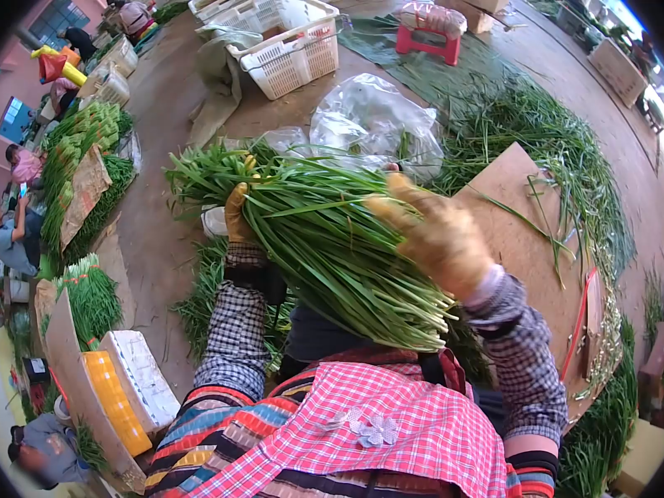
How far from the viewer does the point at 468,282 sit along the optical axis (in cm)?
25.0

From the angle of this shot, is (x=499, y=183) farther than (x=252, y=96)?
No

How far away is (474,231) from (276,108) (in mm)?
1125

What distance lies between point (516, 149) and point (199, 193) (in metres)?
0.717

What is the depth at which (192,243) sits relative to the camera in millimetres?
1011

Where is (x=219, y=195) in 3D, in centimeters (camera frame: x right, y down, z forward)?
(-17.5, -8.5, 36.5)

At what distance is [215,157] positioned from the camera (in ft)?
1.144

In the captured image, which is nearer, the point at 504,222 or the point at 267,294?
the point at 267,294

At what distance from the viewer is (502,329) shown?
0.762 feet

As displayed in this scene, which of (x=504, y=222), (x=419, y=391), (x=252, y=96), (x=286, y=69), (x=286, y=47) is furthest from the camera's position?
(x=252, y=96)

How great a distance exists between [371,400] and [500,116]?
4.420 ft

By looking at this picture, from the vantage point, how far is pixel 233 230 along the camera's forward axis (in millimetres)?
378

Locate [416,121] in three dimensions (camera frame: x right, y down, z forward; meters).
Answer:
(0.318, -0.482, 0.836)

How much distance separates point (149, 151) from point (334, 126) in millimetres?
1280

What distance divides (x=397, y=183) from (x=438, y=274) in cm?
11.7

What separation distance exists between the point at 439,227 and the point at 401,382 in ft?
0.579

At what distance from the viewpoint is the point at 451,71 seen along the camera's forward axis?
3.311ft

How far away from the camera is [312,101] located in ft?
3.474

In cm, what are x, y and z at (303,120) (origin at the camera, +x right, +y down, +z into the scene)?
(-12.7, -58.0, 103.8)

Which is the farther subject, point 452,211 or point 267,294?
point 267,294

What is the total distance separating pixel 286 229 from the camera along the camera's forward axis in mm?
343

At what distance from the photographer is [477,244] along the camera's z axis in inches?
9.79

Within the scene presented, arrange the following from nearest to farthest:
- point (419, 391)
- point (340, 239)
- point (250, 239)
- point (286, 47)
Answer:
point (419, 391) → point (340, 239) → point (250, 239) → point (286, 47)
